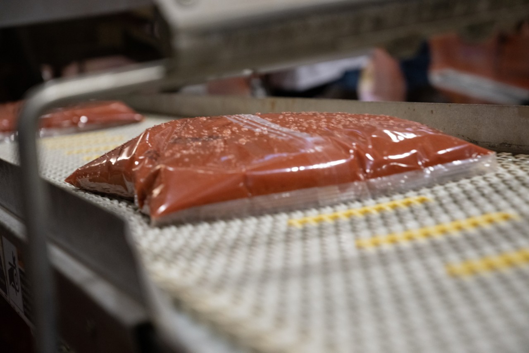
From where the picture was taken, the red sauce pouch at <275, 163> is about 54.2 centimetres away.
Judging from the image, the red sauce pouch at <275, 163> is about 31.0 centimetres long.
